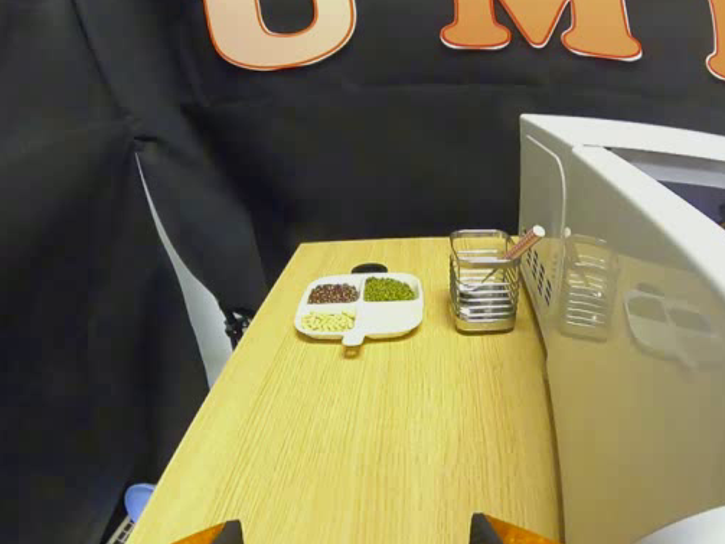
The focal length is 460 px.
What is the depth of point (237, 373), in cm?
51.7
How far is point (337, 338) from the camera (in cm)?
54.9
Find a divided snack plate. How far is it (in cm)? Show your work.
Location: (382, 316)
Edges: (294, 313), (422, 307)
Span in pixels = √((422 − 294)² + (313 − 307)²) = 128 px
Physical span ≈ 16.6 cm
Distance = focal length × physical span / span in pixels = 460 × 16.6 / 128 = 59.7 cm
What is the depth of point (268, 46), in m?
0.678
